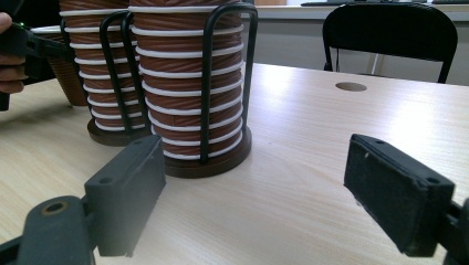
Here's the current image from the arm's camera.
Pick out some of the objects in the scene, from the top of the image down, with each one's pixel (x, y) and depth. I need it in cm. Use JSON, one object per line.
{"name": "brown paper cup stack", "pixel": [83, 19], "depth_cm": 20.9}
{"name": "black folding chair", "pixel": [418, 31], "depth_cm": 75.4}
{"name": "brown paper cup stack", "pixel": [169, 46], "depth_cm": 16.5}
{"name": "black wire cup holder", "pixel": [204, 167], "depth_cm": 20.3}

